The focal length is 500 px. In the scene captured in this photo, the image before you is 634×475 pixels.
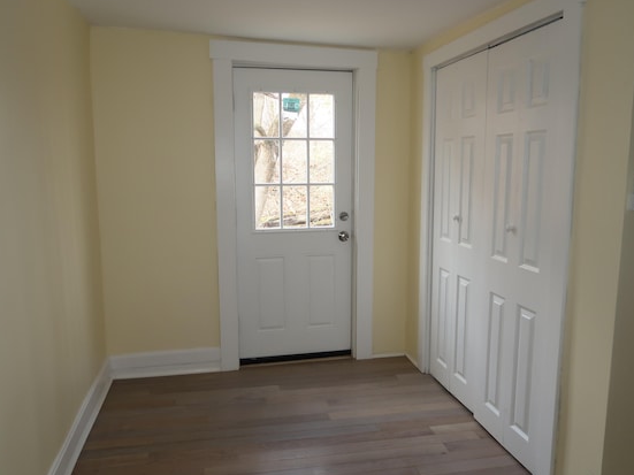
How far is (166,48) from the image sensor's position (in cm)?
312

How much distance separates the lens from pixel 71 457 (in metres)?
2.36

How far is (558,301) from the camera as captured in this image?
2058mm

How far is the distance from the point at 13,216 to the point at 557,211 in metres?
2.10

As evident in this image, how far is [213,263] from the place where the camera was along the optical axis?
11.1ft

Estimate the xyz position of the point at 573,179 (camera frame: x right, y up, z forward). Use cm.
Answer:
(102, 23, 197)

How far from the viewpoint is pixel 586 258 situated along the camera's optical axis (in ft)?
6.32

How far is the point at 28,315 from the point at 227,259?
155cm

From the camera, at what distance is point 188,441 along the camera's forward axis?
2591 mm

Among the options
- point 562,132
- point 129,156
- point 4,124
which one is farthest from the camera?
point 129,156

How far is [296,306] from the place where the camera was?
141 inches

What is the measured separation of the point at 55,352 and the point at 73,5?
1781 millimetres

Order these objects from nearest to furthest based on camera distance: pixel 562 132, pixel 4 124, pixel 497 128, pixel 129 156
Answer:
pixel 4 124 → pixel 562 132 → pixel 497 128 → pixel 129 156

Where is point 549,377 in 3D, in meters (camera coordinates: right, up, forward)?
(1.00, -0.60, 2.13)

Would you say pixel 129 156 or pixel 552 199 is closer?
pixel 552 199

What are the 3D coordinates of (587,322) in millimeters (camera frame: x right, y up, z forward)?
(1053, -331, 1932)

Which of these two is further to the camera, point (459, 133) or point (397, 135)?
point (397, 135)

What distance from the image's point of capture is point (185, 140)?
3225mm

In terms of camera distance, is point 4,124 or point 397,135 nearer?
point 4,124

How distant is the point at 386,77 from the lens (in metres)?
3.45

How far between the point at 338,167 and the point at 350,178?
12 cm

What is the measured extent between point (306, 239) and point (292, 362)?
2.95 feet

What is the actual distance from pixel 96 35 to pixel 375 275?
7.87 ft
